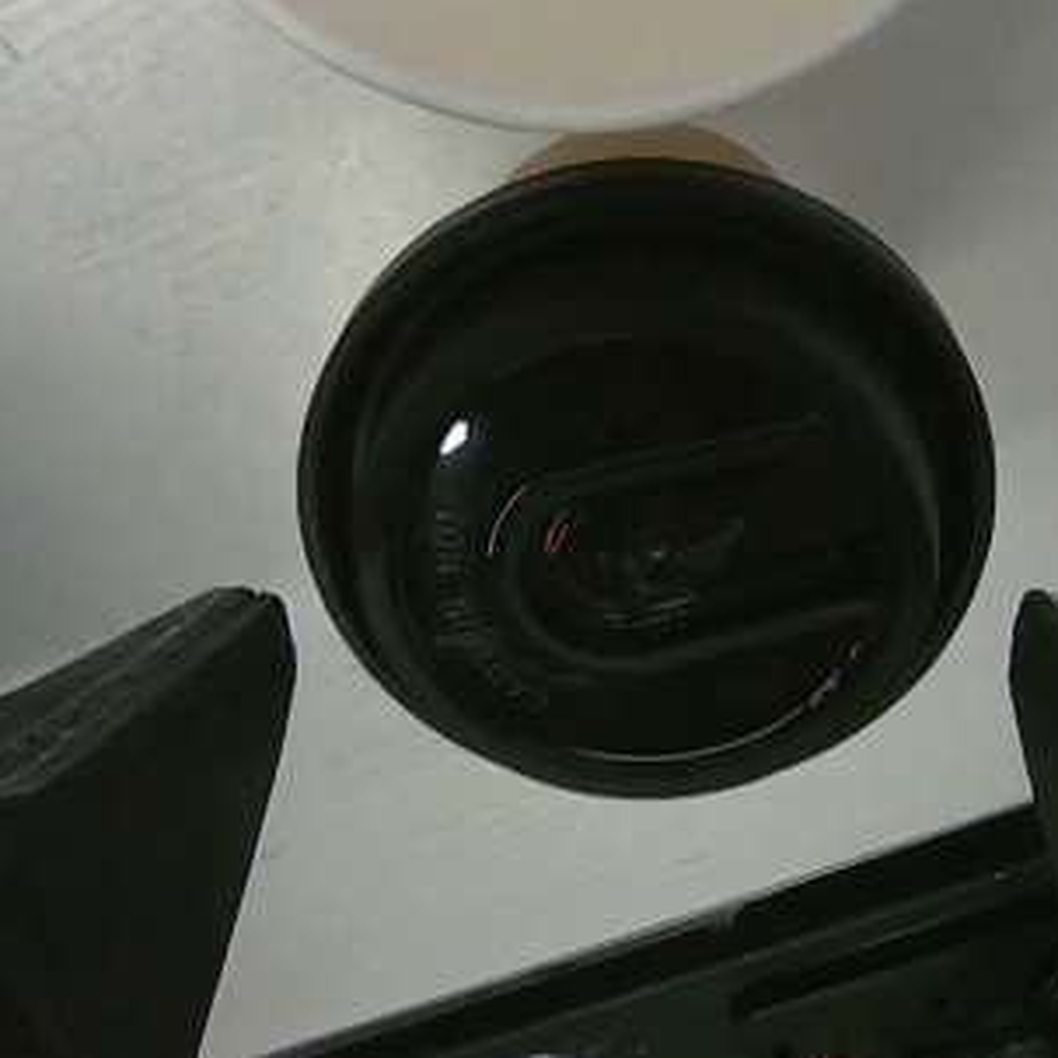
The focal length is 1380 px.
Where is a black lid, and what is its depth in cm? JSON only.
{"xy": [647, 445], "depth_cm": 15.9}
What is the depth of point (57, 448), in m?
0.273
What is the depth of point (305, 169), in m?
0.250
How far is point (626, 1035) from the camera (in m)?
0.341
